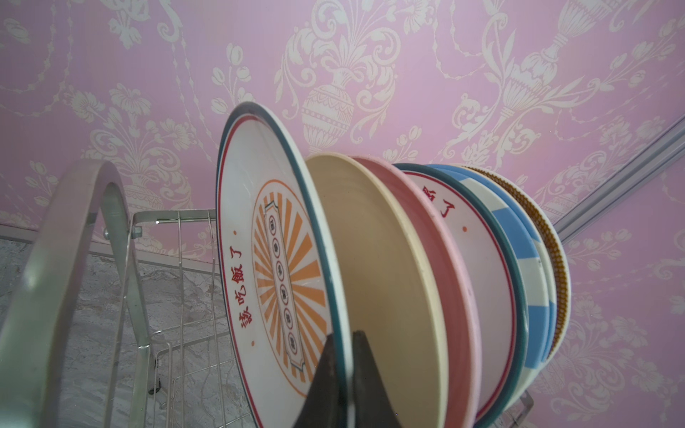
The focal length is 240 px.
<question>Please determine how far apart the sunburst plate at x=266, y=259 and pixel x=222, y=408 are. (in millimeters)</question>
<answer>Around 357 mm</answer>
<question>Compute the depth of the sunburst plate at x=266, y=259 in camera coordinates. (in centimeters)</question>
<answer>Around 18 cm</answer>
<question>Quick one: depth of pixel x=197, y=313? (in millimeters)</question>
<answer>Around 469 mm</answer>
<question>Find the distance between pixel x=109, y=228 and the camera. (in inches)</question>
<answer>Around 7 in</answer>
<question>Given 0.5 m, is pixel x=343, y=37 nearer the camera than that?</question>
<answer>Yep</answer>
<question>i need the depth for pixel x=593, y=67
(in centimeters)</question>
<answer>Around 37 cm</answer>
